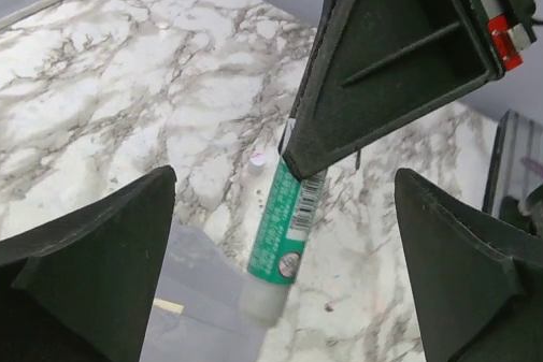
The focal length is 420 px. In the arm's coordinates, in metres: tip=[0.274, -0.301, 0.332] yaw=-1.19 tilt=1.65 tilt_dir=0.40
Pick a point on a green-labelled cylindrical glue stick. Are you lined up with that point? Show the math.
Green-labelled cylindrical glue stick: pixel (279, 232)
Spot straight below the gripper: (280, 188)
Error right in the picture ≈ 0.002 m
Error up in the picture ≈ -0.012 m
Picture right, in the arm's axes = (cos(yaw), sin(yaw)) = (cos(-1.19), sin(-1.19)) = (0.372, -0.928)
Picture up, in the arm's axes = (-sin(yaw), cos(yaw)) = (0.928, 0.372)
Move = error right * picture right + error up * picture up = 0.002 * (0.372, -0.928) + (-0.012) * (0.928, 0.372) = (-0.010, -0.006) m
New position = tip + move = (0.274, -0.301) + (-0.010, -0.006) = (0.264, -0.307) m
Distance to move = sqrt((-0.010)^2 + (-0.006)^2) = 0.012 m
Lined up (within 0.02 m)? 0.012 < 0.02, so yes
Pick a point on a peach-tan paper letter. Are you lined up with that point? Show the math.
Peach-tan paper letter: pixel (168, 305)
Spot straight below the gripper: (280, 188)
Error right in the picture ≈ -0.051 m
Error up in the picture ≈ 0.068 m (as if seen from straight overhead; perspective puts the point's pixel below the landing spot)
Picture right, in the arm's axes = (cos(yaw), sin(yaw)) = (cos(-1.19), sin(-1.19)) = (0.372, -0.928)
Picture up, in the arm's axes = (-sin(yaw), cos(yaw)) = (0.928, 0.372)
Move = error right * picture right + error up * picture up = -0.051 * (0.372, -0.928) + 0.068 * (0.928, 0.372) = (0.044, 0.073) m
New position = tip + move = (0.274, -0.301) + (0.044, 0.073) = (0.318, -0.228) m
Distance to move = sqrt(0.044^2 + 0.073^2) = 0.085 m
Lined up (within 0.02 m)? 0.085 >= 0.02, so no
